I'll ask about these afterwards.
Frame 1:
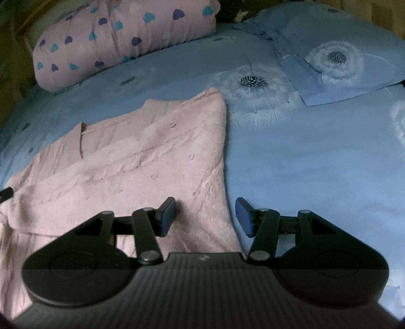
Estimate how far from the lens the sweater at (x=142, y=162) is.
21.7cm

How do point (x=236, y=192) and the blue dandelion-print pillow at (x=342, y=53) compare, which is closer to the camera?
Point (x=236, y=192)

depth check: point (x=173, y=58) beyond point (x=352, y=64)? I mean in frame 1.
Yes

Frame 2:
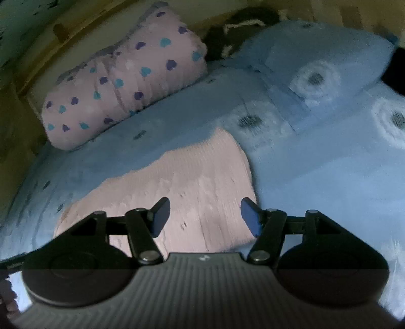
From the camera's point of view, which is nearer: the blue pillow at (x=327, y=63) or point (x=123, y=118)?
The blue pillow at (x=327, y=63)

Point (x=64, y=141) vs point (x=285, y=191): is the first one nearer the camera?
No

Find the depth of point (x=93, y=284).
3.7cm

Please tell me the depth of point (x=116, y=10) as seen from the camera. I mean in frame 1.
48.0cm

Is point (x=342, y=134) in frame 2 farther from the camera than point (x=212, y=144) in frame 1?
Yes

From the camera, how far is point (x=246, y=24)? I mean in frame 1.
62.0cm

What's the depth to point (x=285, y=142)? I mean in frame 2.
29.1cm

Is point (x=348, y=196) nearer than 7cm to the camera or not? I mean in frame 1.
No

